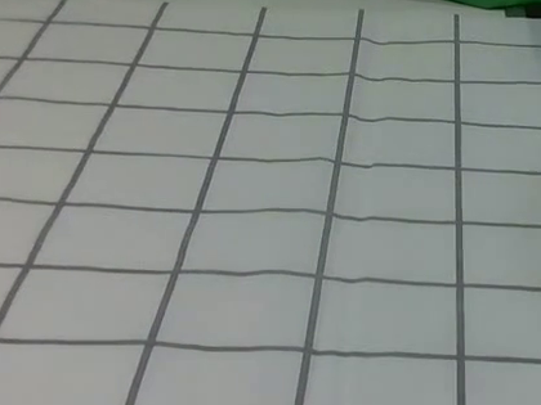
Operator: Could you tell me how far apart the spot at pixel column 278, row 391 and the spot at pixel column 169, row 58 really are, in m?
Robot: 0.240m
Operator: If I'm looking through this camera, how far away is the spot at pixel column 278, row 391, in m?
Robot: 0.343m
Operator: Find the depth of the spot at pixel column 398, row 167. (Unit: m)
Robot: 0.456m
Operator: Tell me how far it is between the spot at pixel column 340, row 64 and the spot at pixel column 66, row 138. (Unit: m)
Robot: 0.129m
